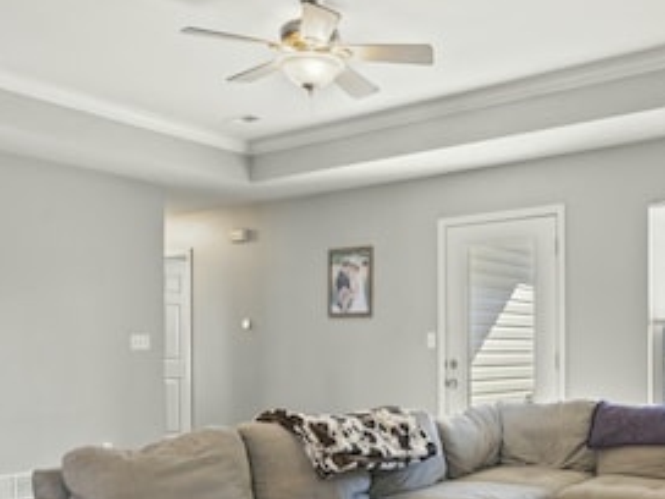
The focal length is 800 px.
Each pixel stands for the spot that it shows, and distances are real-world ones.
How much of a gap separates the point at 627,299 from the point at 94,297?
3945 millimetres

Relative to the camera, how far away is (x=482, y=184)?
5949 millimetres

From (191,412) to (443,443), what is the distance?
4135mm

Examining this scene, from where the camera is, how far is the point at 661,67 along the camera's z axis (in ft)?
14.4

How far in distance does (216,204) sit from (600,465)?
14.8 ft

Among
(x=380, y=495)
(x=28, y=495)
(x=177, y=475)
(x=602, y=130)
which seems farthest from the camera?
(x=28, y=495)

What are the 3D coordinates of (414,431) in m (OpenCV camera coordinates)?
(0.42, 0.93, 3.94)

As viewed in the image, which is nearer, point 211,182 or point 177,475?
point 177,475

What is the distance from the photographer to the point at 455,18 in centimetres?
412

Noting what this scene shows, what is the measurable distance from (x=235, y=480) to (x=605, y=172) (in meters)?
3.47

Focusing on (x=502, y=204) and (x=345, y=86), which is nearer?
(x=345, y=86)

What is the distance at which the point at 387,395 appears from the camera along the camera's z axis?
6372 mm

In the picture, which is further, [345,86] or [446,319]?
[446,319]

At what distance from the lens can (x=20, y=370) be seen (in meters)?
5.88

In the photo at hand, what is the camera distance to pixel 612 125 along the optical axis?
15.6ft

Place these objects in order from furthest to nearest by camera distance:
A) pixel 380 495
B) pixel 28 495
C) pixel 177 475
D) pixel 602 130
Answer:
pixel 28 495, pixel 602 130, pixel 380 495, pixel 177 475

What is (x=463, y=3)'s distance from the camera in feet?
12.9

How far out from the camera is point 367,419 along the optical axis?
379cm

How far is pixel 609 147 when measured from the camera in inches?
206

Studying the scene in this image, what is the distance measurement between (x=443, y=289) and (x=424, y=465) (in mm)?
2307

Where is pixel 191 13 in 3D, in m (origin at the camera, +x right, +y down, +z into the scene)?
(-0.65, -1.12, 4.19)

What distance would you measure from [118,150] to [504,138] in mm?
2642

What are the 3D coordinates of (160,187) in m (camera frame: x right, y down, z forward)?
(-1.35, -0.47, 6.86)
